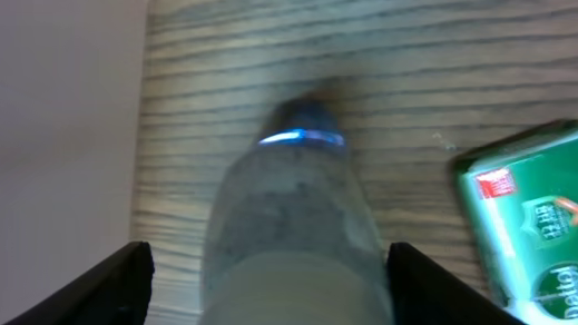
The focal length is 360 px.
In this picture, the green packet is left of the gripper or right?

right

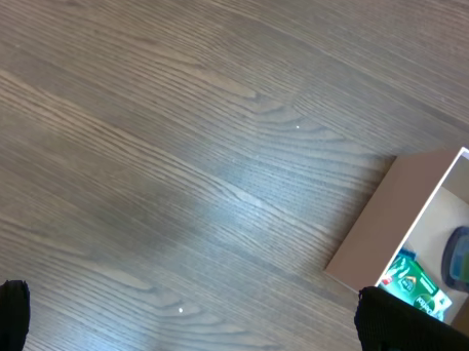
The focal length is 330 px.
In this picture, the green packet is left of the gripper or right?

right

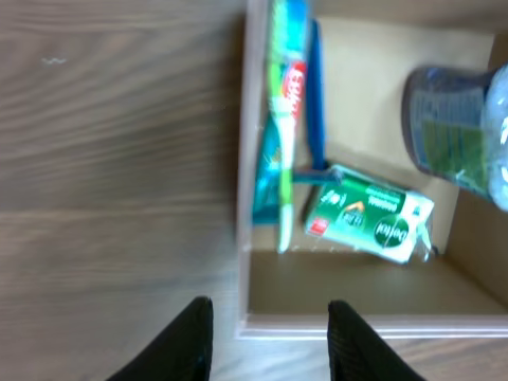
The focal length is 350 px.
In this picture, the green packet is left of the gripper or right?

right

